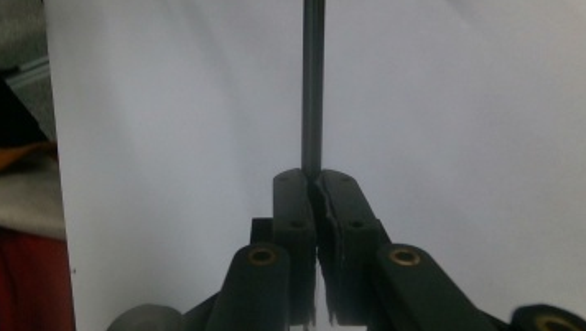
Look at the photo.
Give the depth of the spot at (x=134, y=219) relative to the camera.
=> 19.7 cm
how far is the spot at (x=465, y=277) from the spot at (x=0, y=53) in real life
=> 154.5 cm
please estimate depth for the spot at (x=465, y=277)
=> 17.0 cm
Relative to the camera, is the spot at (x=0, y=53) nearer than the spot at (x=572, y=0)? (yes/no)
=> No
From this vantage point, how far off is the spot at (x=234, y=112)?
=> 22.4 cm
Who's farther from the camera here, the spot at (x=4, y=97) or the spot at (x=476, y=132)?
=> The spot at (x=4, y=97)
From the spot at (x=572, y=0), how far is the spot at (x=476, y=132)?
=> 12.4 cm
